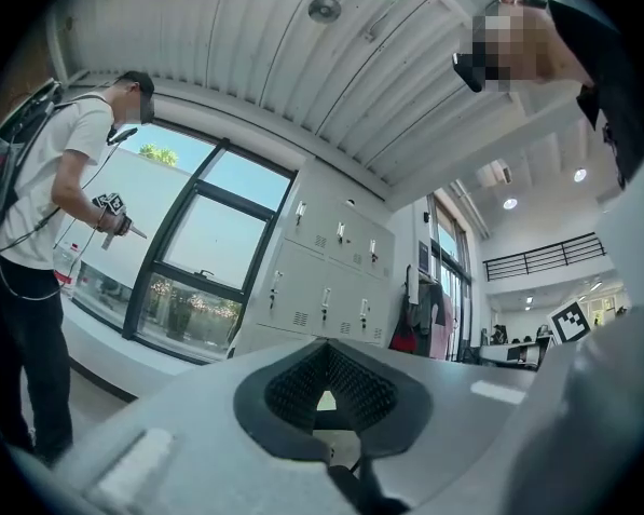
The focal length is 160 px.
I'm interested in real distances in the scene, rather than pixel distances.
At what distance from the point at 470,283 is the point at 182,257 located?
6.909 meters

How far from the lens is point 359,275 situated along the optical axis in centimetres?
104.0

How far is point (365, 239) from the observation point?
1135mm

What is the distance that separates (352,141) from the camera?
164.4cm

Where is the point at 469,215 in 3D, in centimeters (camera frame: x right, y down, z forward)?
(523.2, -150.0, 450.1)

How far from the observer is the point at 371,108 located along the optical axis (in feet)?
4.022

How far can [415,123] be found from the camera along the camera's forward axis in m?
1.221

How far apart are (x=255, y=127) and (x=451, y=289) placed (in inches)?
194.09

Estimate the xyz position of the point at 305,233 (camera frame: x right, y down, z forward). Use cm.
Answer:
(-9.1, -13.4, 91.2)

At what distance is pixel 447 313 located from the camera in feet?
5.921

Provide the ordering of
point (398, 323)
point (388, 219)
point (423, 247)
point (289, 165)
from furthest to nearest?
1. point (423, 247)
2. point (388, 219)
3. point (289, 165)
4. point (398, 323)

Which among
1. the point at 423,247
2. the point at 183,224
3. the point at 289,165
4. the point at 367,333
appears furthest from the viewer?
the point at 423,247

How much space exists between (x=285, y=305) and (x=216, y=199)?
4.336 feet

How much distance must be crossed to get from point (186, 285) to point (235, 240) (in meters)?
0.597

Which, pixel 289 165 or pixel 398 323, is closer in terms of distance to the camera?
pixel 398 323

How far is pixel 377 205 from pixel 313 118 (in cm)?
130.9

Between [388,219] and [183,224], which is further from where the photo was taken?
[388,219]

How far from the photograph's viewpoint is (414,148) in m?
1.486

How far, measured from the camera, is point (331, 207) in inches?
41.19

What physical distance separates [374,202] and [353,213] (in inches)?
43.69

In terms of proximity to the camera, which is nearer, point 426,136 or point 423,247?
point 426,136

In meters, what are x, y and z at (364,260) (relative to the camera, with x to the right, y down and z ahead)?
(0.286, 0.022, 1.089)

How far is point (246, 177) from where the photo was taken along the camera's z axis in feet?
5.340
